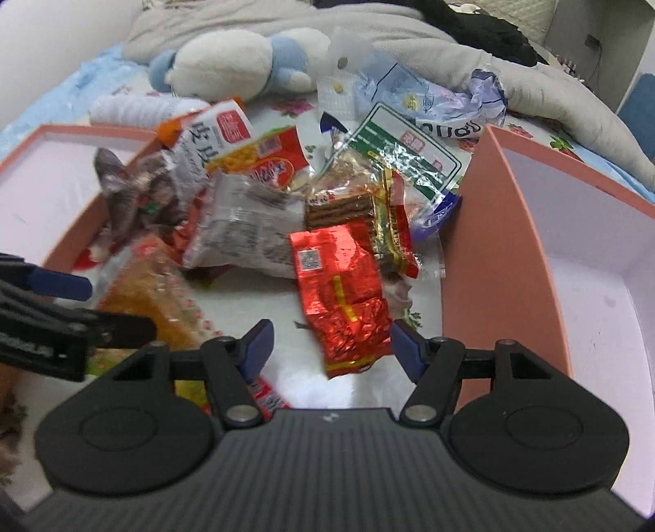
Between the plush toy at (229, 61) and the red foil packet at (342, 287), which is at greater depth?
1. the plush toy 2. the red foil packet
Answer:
1. the plush toy
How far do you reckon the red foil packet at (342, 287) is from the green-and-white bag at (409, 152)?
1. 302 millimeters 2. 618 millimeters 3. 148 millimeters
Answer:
3. 148 millimeters
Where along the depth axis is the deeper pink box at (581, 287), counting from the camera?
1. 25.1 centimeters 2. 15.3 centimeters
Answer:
1. 25.1 centimeters
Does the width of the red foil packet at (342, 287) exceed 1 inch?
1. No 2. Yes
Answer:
2. Yes
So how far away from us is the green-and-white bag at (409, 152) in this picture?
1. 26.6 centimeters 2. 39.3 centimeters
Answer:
1. 26.6 centimeters
